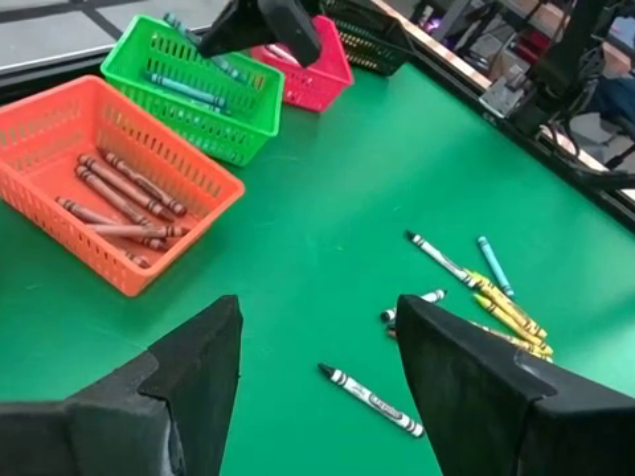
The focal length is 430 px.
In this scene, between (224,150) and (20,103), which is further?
(224,150)

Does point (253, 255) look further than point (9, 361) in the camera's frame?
Yes

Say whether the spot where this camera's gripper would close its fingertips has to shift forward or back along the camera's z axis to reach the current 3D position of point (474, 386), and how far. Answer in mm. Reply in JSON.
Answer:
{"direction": "back", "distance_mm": 38}

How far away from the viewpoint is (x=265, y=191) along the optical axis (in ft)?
1.269

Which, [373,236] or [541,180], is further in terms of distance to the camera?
[541,180]

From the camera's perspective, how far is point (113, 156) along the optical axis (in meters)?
0.316

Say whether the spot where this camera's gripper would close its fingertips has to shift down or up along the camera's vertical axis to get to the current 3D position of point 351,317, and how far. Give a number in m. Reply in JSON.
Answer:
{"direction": "down", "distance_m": 0.044}

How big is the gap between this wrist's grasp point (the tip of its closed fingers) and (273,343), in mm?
198

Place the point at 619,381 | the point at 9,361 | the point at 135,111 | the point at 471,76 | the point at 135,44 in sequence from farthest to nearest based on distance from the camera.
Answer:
1. the point at 471,76
2. the point at 619,381
3. the point at 135,44
4. the point at 135,111
5. the point at 9,361

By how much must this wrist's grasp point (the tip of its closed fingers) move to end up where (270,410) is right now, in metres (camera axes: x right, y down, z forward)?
(-0.030, 0.089, 0.157)

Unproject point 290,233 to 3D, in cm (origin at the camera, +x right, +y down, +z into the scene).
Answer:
(-2.4, -0.4, 37.0)

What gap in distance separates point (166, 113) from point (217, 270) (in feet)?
0.441

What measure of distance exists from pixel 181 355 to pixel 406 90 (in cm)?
64.4

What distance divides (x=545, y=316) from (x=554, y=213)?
0.216 metres

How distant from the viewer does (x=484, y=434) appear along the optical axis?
2.72 inches

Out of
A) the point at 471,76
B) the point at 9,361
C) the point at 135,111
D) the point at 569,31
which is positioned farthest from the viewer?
the point at 471,76

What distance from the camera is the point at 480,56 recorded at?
1.880 meters

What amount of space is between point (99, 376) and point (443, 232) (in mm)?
366

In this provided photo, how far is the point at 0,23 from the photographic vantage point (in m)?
1.080

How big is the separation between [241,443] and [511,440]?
0.217 m

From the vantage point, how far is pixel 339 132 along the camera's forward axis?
50.3cm

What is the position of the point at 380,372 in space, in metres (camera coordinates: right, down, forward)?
(0.046, 0.101, 0.326)

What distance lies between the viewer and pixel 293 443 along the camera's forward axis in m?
0.261

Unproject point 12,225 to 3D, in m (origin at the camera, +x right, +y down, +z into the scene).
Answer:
(-0.196, -0.008, 0.257)

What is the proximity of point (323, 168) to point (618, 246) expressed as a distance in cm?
47.3

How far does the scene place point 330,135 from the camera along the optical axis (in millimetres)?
491

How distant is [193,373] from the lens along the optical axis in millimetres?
66
